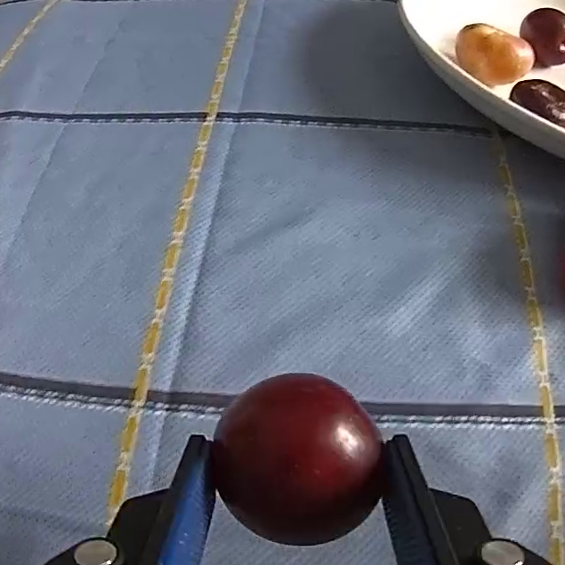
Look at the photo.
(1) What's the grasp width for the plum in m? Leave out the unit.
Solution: 0.036
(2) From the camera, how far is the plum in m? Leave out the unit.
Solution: 0.107
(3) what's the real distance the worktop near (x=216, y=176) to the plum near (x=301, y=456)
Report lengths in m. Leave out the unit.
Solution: 0.185
